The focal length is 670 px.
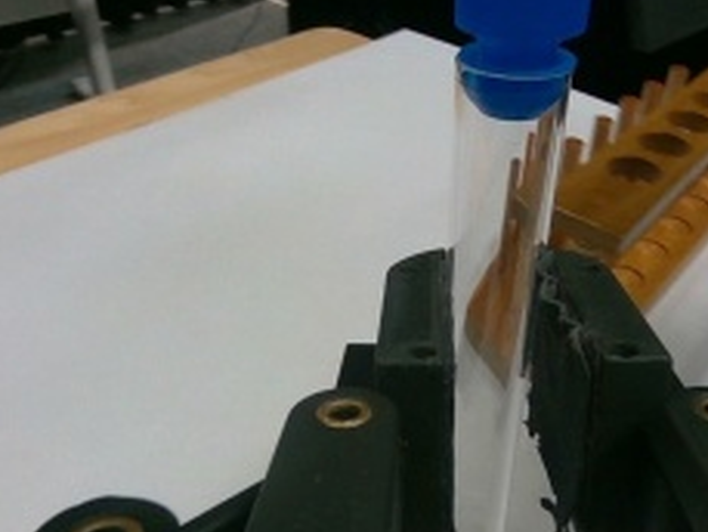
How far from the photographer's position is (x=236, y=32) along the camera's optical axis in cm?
234.1

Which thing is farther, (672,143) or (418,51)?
(418,51)

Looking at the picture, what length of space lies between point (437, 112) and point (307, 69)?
0.120 m

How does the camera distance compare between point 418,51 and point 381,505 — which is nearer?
point 381,505

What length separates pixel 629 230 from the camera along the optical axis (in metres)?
0.221

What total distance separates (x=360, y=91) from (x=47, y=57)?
6.276 feet

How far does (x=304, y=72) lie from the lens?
0.531 metres

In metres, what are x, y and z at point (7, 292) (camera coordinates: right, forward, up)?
(-0.158, 0.329, -0.012)

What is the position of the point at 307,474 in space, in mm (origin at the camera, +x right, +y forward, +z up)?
(-4, 63, -19)

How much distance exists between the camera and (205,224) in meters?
0.372

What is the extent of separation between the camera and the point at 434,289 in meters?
0.091

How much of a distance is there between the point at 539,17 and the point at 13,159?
463 mm

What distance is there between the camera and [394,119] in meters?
0.471

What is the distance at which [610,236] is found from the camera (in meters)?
0.220

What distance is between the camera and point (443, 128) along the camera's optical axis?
18.14 inches

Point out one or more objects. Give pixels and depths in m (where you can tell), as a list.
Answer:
- wooden rack (684,146): 0.270 m
- clear tube (502,317)

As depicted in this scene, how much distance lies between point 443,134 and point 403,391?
39.7 cm
